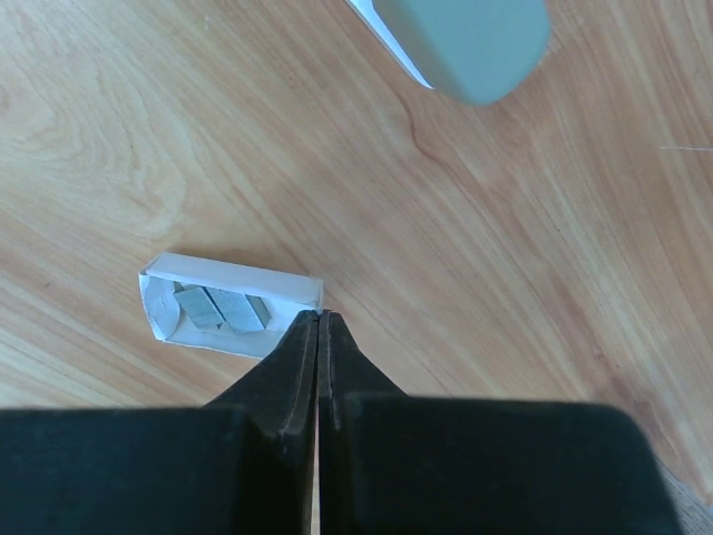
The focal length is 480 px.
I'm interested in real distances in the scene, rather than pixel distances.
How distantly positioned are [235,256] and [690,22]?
0.172 meters

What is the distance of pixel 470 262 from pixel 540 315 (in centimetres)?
4.9

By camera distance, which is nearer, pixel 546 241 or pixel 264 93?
pixel 264 93

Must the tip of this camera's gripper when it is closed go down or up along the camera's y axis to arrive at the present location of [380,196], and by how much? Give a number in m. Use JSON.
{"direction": "up", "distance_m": 0.042}

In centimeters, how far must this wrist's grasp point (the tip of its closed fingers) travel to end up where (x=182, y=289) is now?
4.1

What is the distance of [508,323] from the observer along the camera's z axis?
0.214 meters

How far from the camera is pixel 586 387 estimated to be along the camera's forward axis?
0.249 meters

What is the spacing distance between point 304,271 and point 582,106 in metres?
0.113

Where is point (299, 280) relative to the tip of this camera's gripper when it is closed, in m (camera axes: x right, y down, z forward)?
(-0.001, -0.013, 0.012)

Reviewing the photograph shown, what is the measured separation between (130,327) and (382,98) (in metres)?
0.118

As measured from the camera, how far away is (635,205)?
200mm

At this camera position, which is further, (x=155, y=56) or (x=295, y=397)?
(x=155, y=56)

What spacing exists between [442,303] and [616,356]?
0.346 feet

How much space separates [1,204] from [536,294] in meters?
0.201

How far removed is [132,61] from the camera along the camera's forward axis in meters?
0.128

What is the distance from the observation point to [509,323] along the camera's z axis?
0.703 ft

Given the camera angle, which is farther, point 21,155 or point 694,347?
point 694,347

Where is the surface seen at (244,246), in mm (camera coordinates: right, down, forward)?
(-39, -7, 164)

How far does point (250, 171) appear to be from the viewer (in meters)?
0.152

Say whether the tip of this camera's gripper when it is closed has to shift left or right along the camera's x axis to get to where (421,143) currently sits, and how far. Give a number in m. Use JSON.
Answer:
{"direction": "right", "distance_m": 0.040}

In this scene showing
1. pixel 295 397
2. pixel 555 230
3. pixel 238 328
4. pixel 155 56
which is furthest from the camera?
pixel 555 230

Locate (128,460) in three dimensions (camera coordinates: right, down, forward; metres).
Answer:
(-0.015, 0.013, 0.031)

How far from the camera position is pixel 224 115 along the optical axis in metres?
0.141

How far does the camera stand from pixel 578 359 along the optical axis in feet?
0.779

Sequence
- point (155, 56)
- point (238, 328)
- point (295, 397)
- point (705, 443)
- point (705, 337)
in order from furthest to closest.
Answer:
1. point (705, 443)
2. point (705, 337)
3. point (238, 328)
4. point (155, 56)
5. point (295, 397)

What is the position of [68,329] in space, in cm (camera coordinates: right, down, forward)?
(-10.2, 2.2, 16.1)

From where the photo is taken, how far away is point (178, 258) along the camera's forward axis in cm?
15.5
